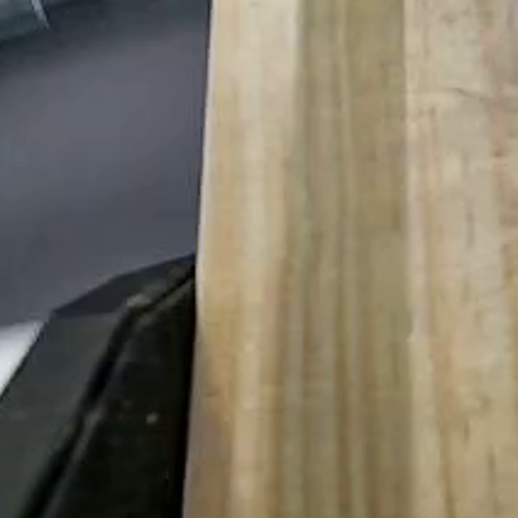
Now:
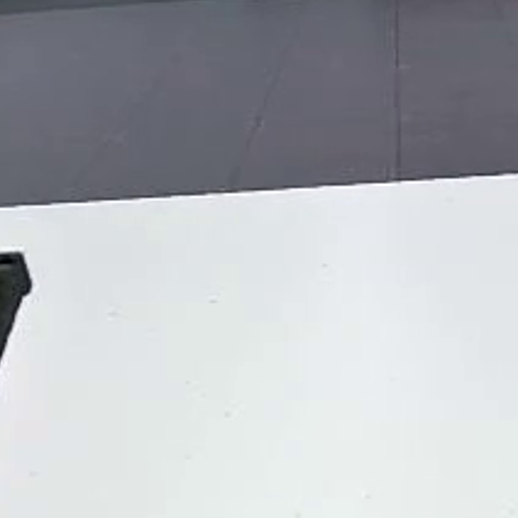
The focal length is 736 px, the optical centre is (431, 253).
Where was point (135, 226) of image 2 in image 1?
hidden
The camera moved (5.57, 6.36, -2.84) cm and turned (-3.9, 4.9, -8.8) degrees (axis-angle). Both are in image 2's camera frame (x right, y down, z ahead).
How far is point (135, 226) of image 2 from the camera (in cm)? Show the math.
In image 1: hidden, so can't triangulate
Depth by eye ≈ 49.7 cm
